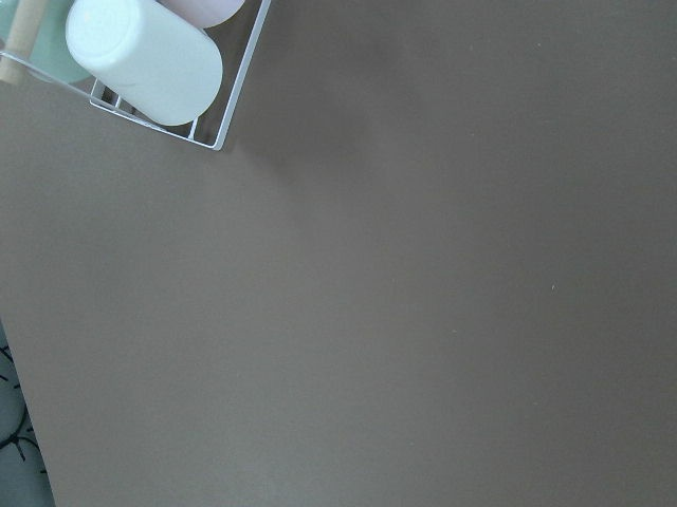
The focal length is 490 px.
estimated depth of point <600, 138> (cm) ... 40.7
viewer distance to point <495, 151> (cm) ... 41.9
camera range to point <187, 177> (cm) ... 45.9
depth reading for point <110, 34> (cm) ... 29.6
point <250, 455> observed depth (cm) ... 45.9
